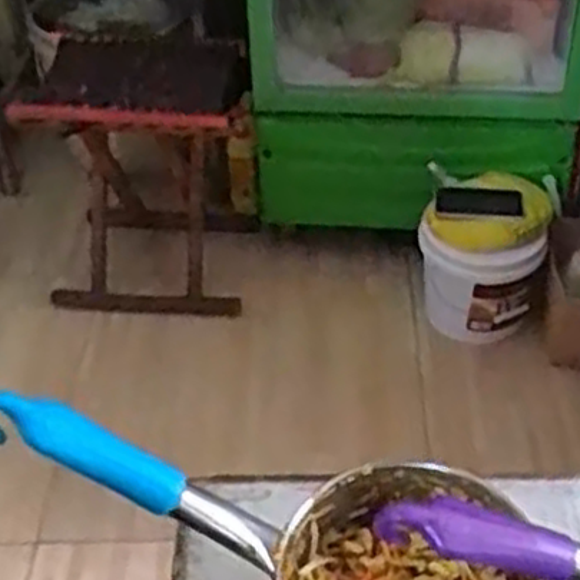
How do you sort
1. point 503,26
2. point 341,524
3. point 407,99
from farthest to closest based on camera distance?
point 503,26 > point 407,99 > point 341,524

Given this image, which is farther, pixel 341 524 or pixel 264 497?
pixel 264 497

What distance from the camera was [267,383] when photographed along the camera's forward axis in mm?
1837

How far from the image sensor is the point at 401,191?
195.1 cm

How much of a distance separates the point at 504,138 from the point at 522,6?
0.985 feet

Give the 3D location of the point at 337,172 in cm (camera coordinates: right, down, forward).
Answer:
(9.2, -22.8, 193.1)

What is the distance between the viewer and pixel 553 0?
6.149 feet

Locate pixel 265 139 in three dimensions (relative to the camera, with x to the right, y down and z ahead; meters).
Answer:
(-0.044, -0.274, 1.823)

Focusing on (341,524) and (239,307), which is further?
(239,307)

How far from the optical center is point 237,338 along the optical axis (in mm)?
1842

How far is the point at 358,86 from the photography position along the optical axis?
176.0 centimetres

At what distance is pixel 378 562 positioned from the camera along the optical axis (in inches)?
25.38

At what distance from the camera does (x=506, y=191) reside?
5.572ft

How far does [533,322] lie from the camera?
176.3cm

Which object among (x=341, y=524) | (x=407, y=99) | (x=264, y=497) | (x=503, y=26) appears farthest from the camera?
(x=503, y=26)

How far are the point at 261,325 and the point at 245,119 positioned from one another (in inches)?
16.66

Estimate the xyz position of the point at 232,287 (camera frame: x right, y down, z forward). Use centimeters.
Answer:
(-10.4, -0.6, 184.8)

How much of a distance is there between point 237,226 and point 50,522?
0.696 metres

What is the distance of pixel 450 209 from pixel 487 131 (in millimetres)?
194

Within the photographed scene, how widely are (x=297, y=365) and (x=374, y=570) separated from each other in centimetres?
119.2

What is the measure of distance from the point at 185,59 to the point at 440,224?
0.513 metres

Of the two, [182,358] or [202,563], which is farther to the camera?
[182,358]

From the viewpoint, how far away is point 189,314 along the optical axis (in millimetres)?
1841
